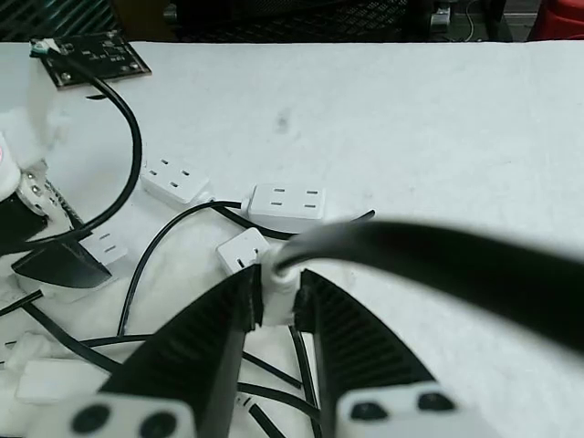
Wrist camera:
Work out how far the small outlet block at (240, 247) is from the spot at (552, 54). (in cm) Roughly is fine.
33 centimetres
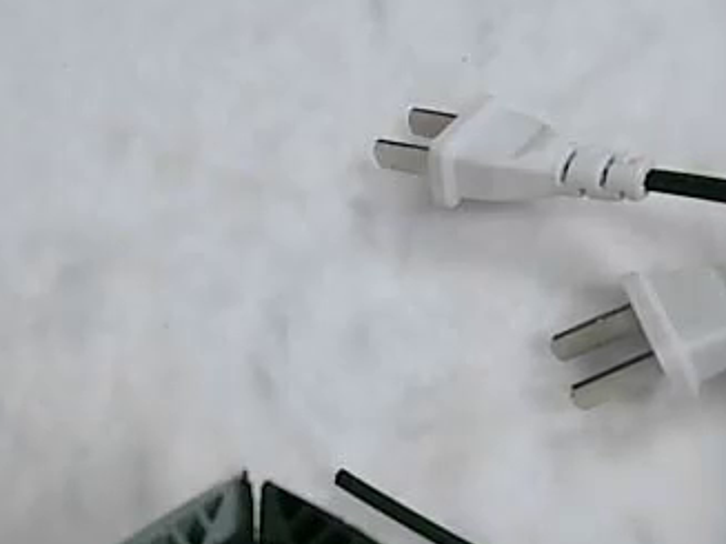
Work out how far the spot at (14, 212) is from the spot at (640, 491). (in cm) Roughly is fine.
13 centimetres
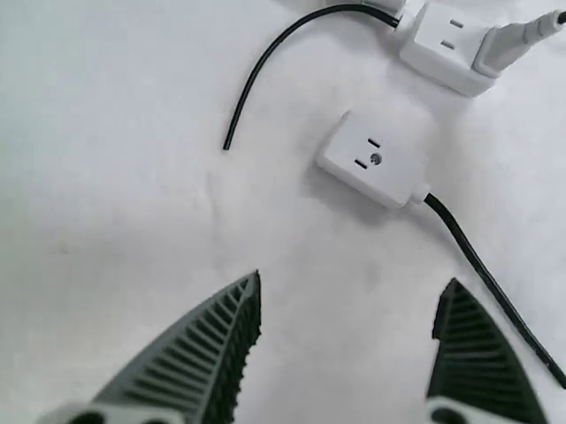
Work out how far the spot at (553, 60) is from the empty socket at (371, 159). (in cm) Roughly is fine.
10 centimetres
